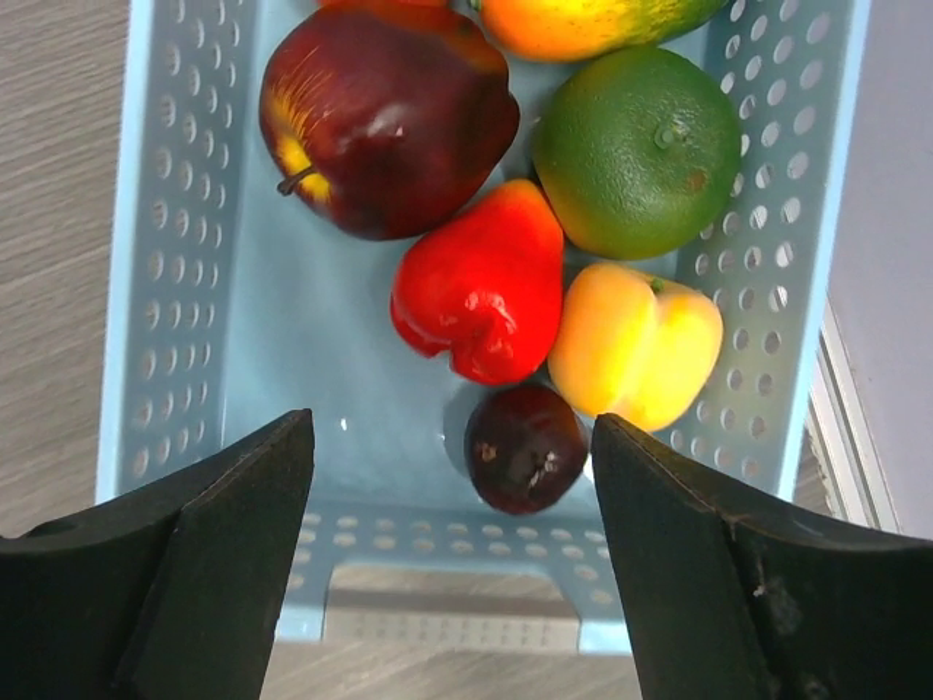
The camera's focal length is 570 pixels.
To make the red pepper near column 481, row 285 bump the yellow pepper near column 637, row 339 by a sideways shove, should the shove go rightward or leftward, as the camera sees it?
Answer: rightward
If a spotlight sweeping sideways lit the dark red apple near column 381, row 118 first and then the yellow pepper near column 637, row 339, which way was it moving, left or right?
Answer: right
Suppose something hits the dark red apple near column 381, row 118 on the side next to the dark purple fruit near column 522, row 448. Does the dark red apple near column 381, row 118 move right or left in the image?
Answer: left
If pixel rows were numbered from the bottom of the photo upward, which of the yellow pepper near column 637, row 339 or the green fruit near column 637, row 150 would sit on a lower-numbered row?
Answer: the yellow pepper
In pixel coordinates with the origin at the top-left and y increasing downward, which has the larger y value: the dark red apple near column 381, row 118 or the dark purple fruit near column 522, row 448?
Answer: the dark purple fruit
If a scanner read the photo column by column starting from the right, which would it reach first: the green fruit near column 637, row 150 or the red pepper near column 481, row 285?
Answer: the green fruit
